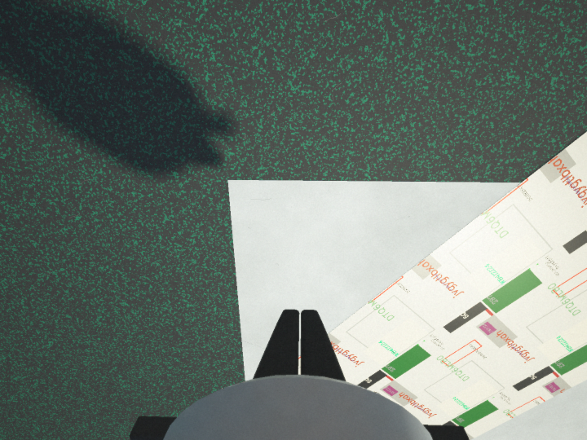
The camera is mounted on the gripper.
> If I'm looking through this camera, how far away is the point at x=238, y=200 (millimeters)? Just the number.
212
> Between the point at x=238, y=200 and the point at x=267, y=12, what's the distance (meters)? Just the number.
0.111
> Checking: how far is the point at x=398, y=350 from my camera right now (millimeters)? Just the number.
268
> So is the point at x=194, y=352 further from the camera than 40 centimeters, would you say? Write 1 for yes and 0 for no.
0
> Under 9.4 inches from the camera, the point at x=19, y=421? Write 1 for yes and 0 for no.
0
